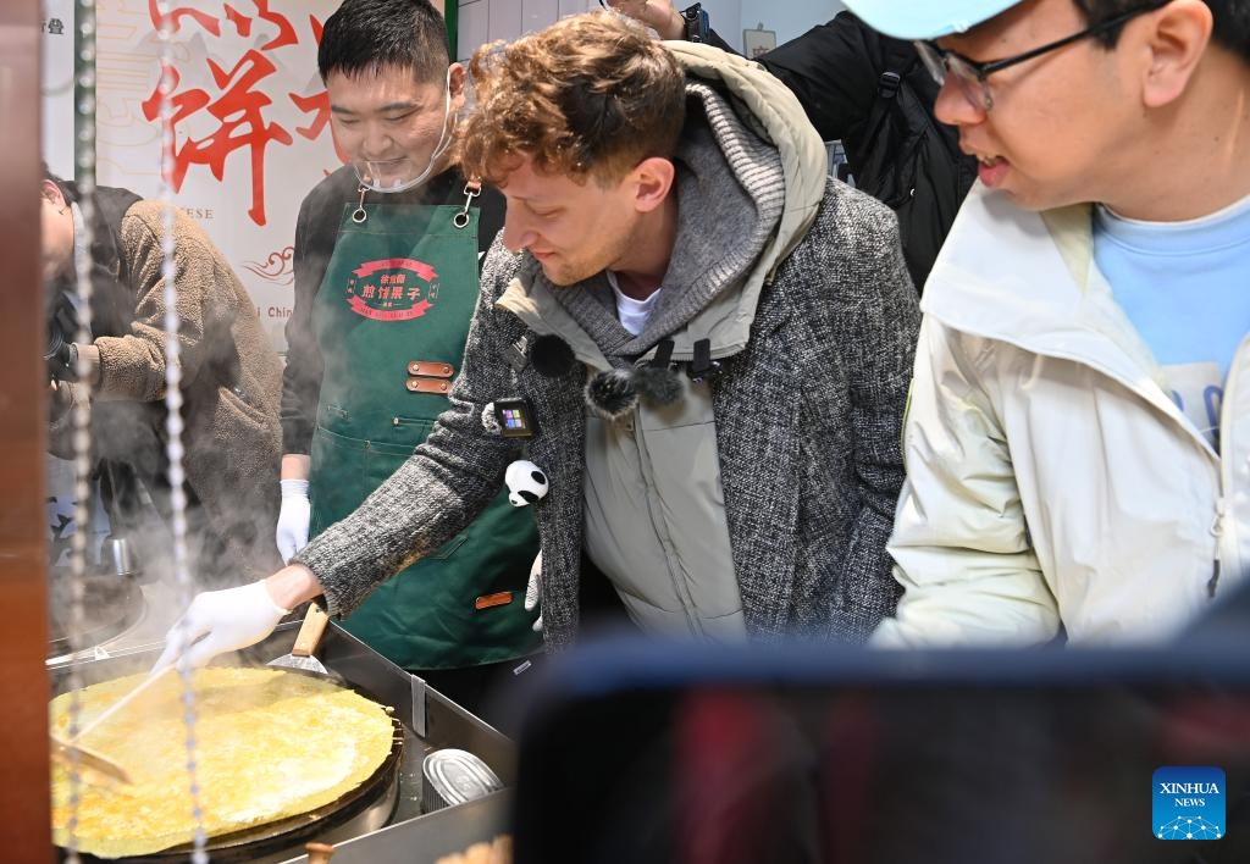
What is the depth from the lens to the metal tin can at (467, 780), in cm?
138.2
